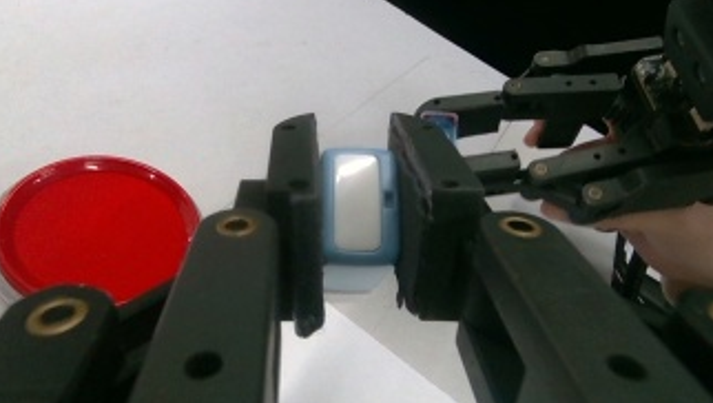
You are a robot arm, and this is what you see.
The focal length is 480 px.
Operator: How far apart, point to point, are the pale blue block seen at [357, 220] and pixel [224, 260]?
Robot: 36 millimeters
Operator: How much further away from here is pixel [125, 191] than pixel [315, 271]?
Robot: 106 millimeters
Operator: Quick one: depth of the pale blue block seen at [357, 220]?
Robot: 100 millimeters
